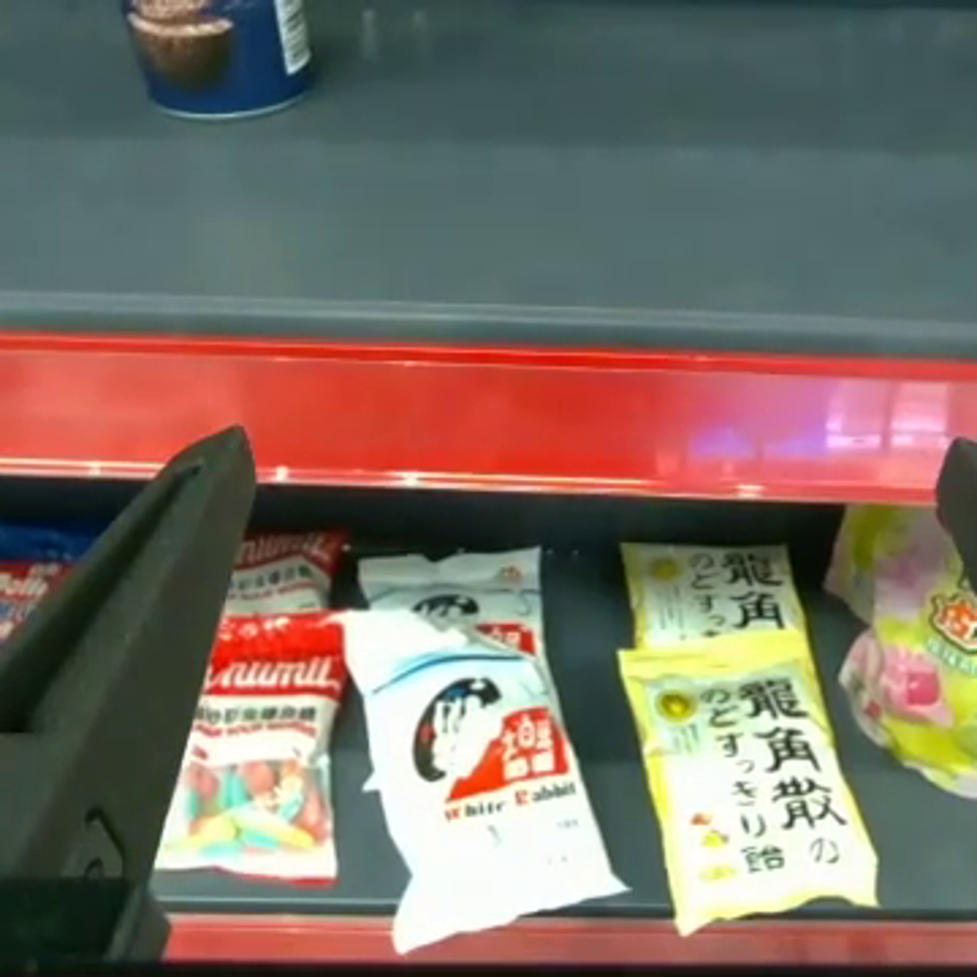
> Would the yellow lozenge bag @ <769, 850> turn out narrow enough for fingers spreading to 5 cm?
no
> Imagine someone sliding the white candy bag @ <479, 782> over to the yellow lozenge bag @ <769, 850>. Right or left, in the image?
right
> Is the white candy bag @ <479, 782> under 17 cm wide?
yes
